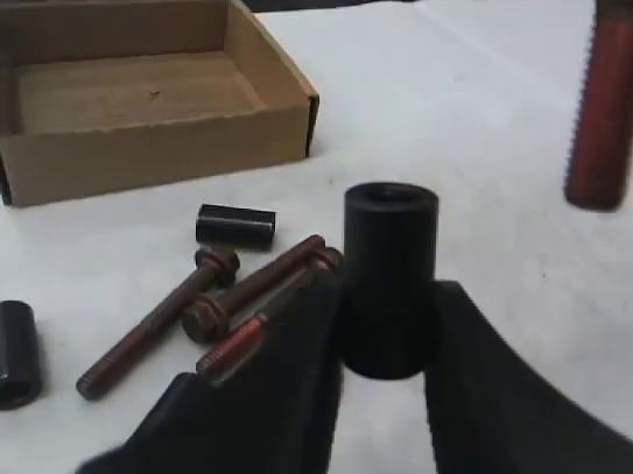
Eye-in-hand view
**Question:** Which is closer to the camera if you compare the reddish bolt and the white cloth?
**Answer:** reddish bolt

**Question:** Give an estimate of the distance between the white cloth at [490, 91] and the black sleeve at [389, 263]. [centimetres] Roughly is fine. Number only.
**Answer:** 36

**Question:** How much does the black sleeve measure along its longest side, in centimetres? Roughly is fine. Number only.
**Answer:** 4

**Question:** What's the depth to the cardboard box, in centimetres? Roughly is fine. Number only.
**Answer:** 28

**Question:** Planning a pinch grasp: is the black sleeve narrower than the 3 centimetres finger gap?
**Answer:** Yes

